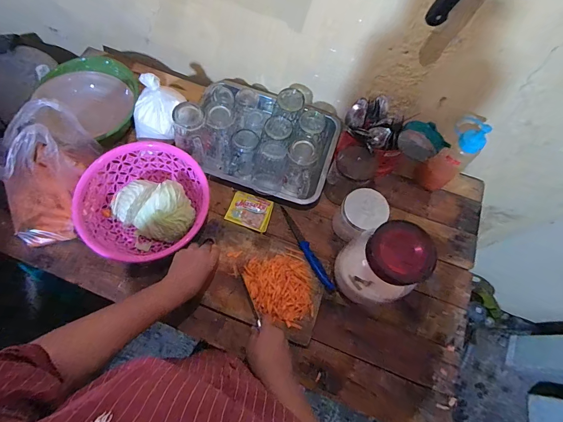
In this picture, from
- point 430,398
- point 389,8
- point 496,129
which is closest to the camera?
point 389,8

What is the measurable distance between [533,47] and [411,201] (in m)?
0.35

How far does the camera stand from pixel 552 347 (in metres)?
1.32

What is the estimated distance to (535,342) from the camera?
1.38 m

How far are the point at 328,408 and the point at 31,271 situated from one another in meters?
1.31

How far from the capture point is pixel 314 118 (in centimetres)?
72.7

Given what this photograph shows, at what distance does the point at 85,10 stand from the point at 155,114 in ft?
1.81

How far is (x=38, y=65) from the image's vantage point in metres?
0.89

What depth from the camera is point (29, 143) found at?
0.52 m

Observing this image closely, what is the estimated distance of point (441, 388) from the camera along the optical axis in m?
0.65

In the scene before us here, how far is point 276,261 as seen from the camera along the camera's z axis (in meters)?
0.68

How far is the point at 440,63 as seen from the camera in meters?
0.63

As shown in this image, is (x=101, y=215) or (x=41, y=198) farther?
(x=101, y=215)

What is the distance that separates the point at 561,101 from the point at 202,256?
688 mm

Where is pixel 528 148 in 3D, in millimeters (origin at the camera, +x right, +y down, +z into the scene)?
(501, -128, 733)

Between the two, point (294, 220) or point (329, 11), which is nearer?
point (329, 11)

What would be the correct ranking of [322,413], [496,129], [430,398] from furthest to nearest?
[322,413]
[496,129]
[430,398]

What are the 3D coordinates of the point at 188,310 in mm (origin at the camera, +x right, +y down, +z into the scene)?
(-190, 202, 649)

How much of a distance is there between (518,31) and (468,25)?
69 millimetres

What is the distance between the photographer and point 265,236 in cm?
71.9

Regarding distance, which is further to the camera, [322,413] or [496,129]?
[322,413]

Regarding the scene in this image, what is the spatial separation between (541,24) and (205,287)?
0.70 meters

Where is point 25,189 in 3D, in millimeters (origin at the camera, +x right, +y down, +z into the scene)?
(-474, -39, 564)
